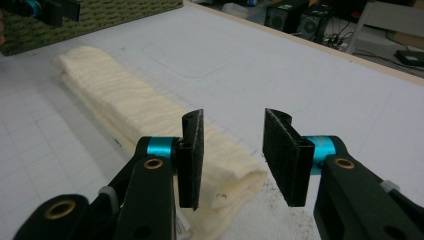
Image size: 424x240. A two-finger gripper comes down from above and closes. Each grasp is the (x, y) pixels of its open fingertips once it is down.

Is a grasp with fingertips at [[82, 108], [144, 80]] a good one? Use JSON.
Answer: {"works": true}

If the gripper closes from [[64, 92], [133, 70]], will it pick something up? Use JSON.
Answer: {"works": true}

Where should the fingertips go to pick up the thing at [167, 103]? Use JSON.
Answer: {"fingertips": [[76, 105], [141, 76]]}

